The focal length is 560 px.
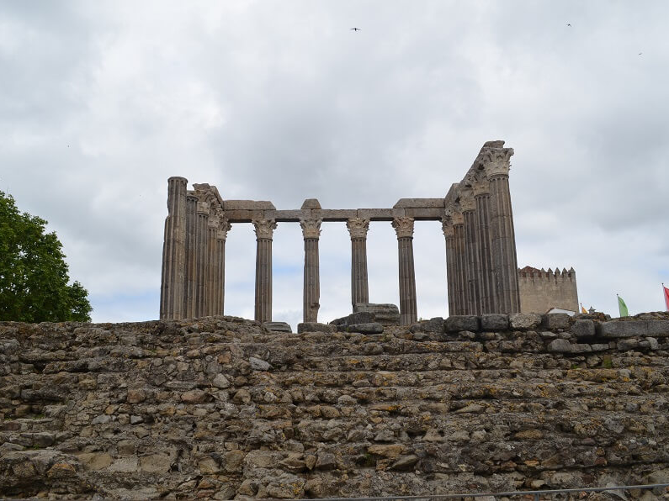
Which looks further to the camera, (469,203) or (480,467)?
(469,203)

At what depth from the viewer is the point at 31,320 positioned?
922 inches

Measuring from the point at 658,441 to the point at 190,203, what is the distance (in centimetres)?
1890

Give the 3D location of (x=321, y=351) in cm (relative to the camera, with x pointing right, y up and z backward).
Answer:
(-25, -187, -1025)

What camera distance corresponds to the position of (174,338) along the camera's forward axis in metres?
10.5

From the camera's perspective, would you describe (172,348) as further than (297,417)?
Yes

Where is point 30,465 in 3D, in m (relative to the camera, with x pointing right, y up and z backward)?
(-4.04, -2.86, -7.31)

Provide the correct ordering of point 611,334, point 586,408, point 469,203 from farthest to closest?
point 469,203, point 611,334, point 586,408

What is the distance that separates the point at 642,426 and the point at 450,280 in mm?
19431

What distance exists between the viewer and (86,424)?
330 inches

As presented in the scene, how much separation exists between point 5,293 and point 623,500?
22732mm

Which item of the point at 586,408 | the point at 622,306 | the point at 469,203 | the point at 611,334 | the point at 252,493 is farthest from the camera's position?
the point at 622,306

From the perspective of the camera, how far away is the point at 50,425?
8343mm

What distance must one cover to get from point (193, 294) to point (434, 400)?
52.0 ft

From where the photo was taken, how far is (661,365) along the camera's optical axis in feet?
35.3

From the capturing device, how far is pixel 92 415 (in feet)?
28.0

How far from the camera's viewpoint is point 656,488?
821 centimetres

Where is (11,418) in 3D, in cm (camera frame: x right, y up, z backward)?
(-519, -270, -882)

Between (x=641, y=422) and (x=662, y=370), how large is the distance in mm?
2175

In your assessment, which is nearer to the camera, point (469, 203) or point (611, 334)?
point (611, 334)

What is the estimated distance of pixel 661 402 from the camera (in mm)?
9293

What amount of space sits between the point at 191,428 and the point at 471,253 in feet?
58.5

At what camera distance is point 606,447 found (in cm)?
839
